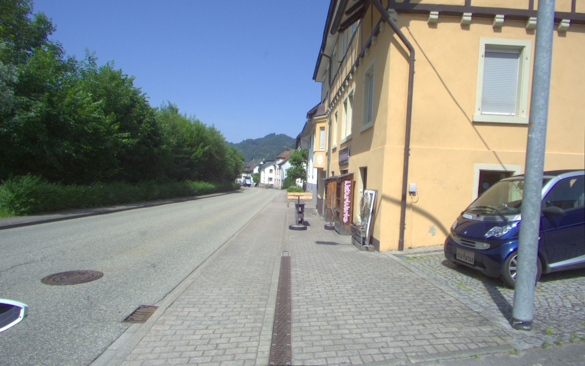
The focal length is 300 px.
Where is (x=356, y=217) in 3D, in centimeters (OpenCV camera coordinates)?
(200, 86, 944)

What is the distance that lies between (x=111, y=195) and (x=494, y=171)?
17926 millimetres

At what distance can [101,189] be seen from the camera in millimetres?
16241

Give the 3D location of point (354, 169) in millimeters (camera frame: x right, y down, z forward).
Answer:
(2027, -612, 9858)

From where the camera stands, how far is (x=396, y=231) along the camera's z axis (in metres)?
6.85

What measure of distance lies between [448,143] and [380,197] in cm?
192

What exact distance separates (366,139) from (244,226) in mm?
5848

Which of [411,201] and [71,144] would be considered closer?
[411,201]

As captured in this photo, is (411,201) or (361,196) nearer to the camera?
(411,201)

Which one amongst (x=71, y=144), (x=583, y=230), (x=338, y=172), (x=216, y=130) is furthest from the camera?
(x=216, y=130)

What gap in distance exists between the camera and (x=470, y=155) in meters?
6.79

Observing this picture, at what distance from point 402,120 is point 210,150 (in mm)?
36422

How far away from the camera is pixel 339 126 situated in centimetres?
1345

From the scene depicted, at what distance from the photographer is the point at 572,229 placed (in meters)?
4.11

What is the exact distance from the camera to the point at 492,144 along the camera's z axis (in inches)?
270

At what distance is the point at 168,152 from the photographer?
27.3 meters

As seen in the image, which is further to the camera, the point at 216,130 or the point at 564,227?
the point at 216,130

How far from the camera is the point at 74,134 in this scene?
14.8 metres

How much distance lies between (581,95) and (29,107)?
1936cm

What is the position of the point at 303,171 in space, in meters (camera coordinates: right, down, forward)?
(1.50, -2.23, 40.80)

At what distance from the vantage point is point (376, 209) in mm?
7133

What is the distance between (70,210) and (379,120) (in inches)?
556

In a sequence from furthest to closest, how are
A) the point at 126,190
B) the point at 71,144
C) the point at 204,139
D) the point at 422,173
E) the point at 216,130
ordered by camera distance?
the point at 216,130, the point at 204,139, the point at 126,190, the point at 71,144, the point at 422,173
